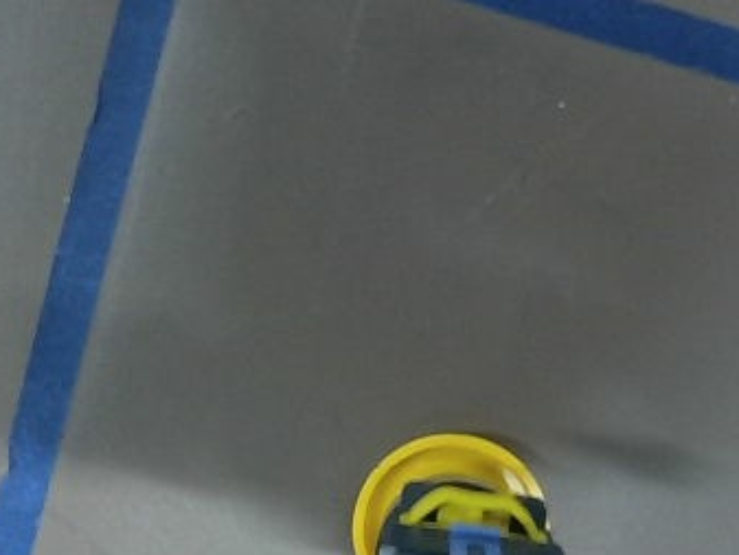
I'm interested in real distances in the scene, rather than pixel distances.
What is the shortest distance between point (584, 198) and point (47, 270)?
0.11 m

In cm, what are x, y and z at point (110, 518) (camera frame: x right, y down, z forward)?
(-5.2, 4.9, 21.0)

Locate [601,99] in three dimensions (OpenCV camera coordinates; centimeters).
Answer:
(4.5, -3.4, 19.3)

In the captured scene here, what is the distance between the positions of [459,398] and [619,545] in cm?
4.5

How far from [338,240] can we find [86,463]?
6.8 cm

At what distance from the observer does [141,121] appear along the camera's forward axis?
19.7cm

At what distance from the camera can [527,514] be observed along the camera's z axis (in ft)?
0.55

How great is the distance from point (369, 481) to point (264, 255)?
4.9 cm

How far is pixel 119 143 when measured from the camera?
0.20 meters

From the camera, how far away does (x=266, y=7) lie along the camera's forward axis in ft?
0.63

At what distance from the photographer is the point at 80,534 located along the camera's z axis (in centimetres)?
21.0

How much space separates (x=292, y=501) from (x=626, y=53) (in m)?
0.11

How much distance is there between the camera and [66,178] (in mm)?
199

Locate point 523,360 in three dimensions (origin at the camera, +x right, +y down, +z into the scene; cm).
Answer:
(3.0, 1.7, 20.1)

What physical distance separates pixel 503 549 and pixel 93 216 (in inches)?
4.00

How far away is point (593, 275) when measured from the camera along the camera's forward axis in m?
0.20

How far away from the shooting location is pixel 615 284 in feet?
0.65

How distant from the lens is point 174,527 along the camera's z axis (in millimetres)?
209
